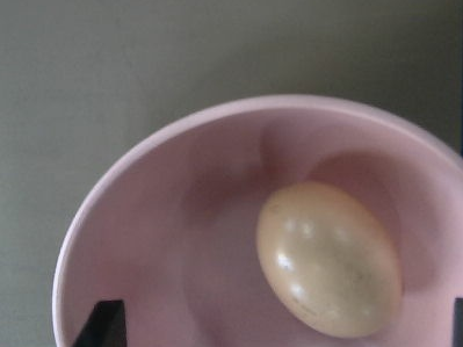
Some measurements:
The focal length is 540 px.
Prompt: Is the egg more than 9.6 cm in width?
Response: no

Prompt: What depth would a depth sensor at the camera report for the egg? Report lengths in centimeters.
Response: about 17.0 cm

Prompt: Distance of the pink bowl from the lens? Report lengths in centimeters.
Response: about 18.8 cm

